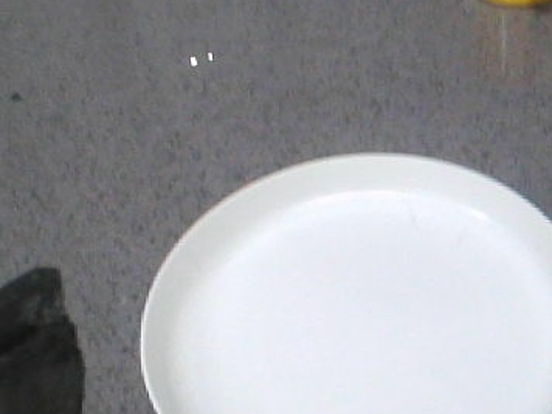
Question: Let me know the depth of the spot at pixel <112, 313>. In inches, please. Tell me briefly.
Answer: 14.4 inches.

Question: Between the spot at pixel <47, 262> and the spot at pixel <25, 382>, how far is it (inches)? Tell me briefly.
Answer: Close to 12.5 inches.

Question: Now find how far the spot at pixel <389, 366> is from the spot at pixel <341, 138>. In inches, please. Tell me briefly.
Answer: approx 6.2 inches

Question: Which one is deeper in the image, the spot at pixel <228, 135> or the spot at pixel <25, 382>? Tell me briefly.
Answer: The spot at pixel <228, 135> is further.

